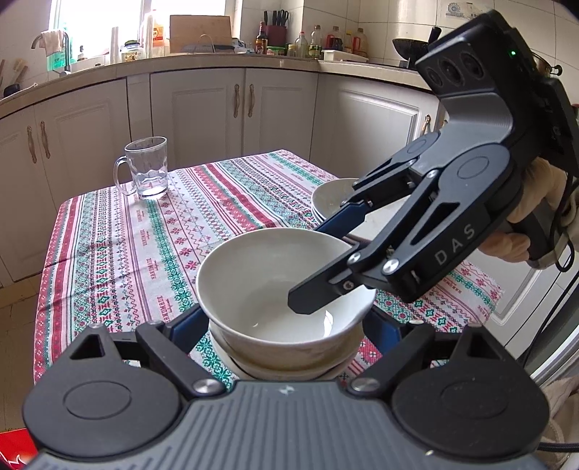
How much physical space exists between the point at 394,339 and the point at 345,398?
65 millimetres

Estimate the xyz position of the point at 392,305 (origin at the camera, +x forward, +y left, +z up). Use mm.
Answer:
(272, -114, -69)

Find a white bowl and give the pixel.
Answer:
(282, 289)

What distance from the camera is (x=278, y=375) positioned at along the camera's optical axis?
13.0 centimetres

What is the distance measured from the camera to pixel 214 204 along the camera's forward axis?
424 mm

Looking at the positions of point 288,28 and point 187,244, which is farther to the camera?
point 288,28

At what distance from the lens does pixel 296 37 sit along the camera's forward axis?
1169mm

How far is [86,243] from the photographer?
315 millimetres

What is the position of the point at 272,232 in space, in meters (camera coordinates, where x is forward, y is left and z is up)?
(0.201, 0.011, 0.008)

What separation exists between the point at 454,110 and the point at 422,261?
0.391 ft

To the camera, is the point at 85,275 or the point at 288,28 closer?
the point at 85,275

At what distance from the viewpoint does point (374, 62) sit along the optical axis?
1298 mm

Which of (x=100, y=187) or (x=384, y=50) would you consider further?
(x=384, y=50)

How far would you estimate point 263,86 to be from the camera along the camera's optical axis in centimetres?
99.5

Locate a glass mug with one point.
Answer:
(147, 168)

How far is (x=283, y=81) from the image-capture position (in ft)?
3.358

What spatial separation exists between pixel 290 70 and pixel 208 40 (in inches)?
21.05

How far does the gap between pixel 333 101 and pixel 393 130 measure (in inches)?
13.94

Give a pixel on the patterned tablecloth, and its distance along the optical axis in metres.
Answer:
(152, 235), 0.348 metres

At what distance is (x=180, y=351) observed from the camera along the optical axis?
7.6 cm
